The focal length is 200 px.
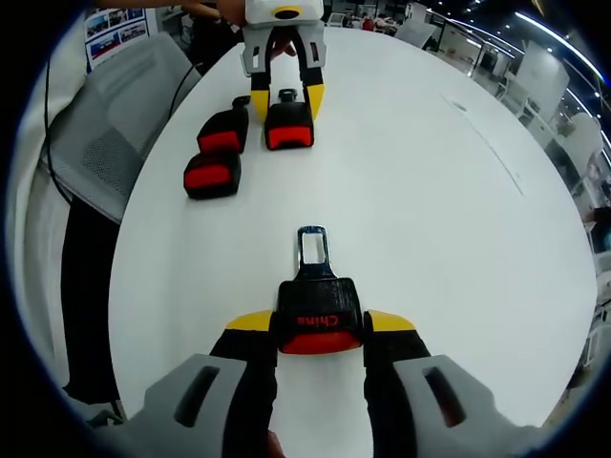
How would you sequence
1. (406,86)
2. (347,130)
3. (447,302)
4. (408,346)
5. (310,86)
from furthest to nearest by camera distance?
1. (406,86)
2. (347,130)
3. (310,86)
4. (447,302)
5. (408,346)

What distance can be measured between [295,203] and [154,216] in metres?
0.151

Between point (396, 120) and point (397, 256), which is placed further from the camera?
point (396, 120)

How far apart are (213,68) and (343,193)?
1.930 ft

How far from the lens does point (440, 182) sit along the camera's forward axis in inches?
8.16

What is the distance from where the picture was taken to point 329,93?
0.294 m

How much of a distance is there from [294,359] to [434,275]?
13.3 centimetres

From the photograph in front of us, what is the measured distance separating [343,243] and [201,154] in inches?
6.26

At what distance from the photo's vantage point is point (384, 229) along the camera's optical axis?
0.170 m

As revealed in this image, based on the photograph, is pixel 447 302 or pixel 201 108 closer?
pixel 447 302

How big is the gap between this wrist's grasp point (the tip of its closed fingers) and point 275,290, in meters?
0.038

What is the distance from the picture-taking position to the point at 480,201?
0.201m

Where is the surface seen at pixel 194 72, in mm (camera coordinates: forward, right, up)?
(338, -302, 401)

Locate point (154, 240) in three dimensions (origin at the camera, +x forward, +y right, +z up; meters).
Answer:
(0.152, -0.152, -0.012)

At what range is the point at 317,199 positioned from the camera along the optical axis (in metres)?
0.181

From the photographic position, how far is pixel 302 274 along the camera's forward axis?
0.136 meters

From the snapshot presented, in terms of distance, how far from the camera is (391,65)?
0.407 meters

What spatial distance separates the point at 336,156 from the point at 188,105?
31.8 cm

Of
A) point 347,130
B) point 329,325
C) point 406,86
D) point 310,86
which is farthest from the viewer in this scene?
point 406,86

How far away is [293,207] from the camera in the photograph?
0.577 feet

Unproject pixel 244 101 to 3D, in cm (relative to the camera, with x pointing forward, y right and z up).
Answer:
(25.7, -10.3, 19.7)

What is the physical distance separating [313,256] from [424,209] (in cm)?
12.5

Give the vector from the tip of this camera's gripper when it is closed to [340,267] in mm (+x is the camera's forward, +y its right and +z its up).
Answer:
(26, 18, 32)

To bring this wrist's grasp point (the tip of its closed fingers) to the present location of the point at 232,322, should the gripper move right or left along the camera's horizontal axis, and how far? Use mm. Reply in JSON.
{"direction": "left", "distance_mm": 44}

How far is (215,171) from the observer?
0.154m

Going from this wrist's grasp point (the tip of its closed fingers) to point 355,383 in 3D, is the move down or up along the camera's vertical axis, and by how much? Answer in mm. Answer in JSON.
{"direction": "down", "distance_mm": 46}
